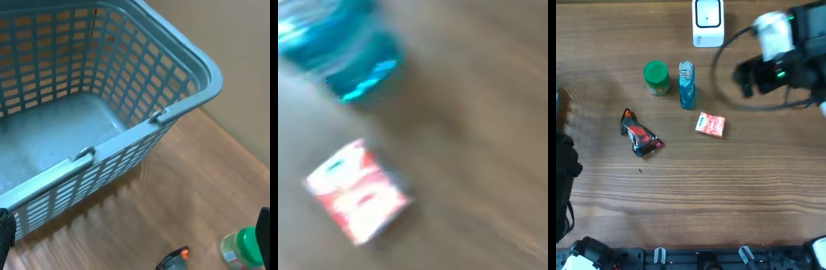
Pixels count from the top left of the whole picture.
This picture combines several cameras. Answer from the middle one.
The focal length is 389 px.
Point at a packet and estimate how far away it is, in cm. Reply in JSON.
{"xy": [356, 193], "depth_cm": 31.5}
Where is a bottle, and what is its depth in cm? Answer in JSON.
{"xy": [332, 32], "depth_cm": 23.8}
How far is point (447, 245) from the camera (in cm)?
32.9
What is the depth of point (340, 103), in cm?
36.3
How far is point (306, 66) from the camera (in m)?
0.254
